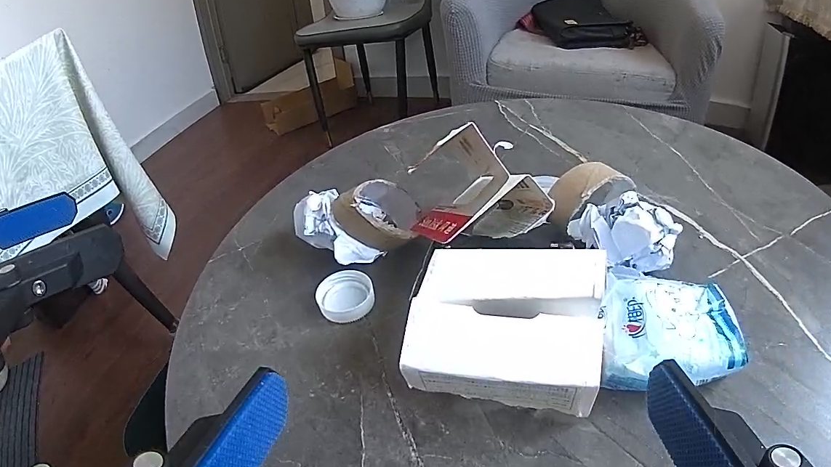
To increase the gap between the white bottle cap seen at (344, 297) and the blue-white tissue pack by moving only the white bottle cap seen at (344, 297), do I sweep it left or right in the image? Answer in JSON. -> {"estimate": "left"}
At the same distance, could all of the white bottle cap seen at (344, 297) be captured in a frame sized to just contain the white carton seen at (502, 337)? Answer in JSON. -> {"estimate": "yes"}
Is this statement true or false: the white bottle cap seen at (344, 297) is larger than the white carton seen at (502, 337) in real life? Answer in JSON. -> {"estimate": "false"}
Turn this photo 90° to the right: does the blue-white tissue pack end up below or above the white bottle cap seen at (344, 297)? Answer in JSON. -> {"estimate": "below"}
